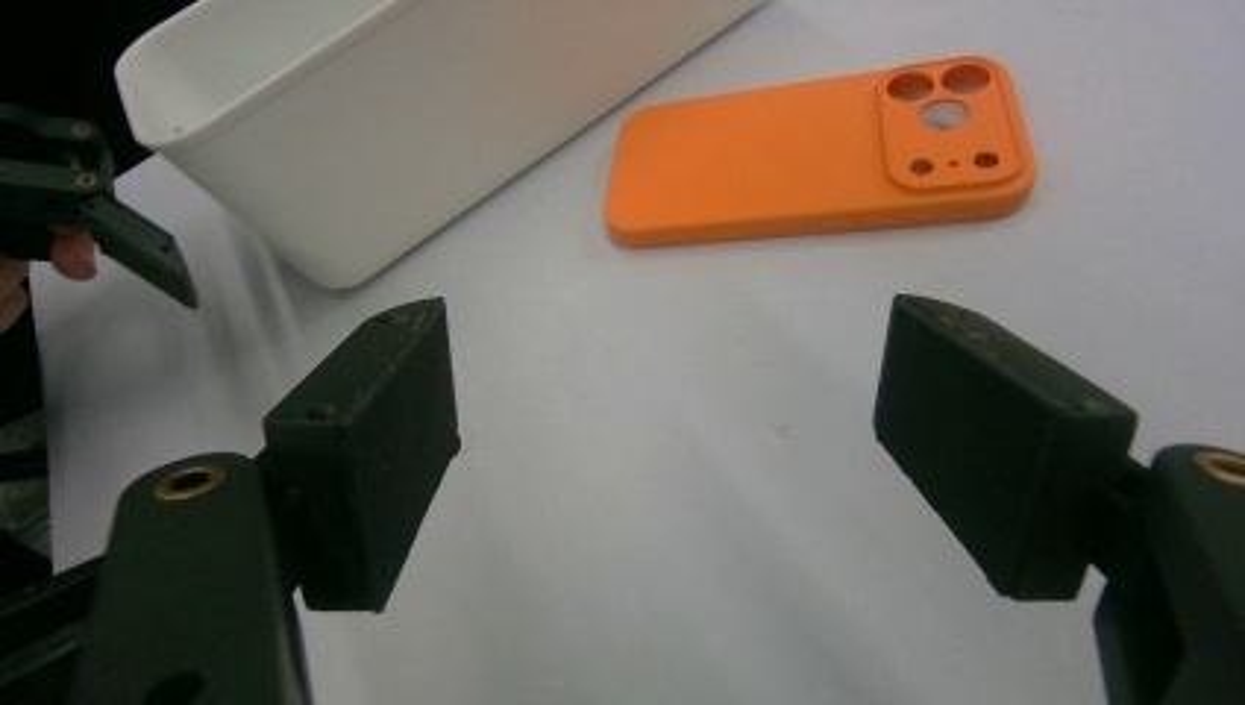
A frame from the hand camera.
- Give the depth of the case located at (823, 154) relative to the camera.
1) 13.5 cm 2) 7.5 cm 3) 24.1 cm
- 3
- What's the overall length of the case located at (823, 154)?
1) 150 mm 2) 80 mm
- 1
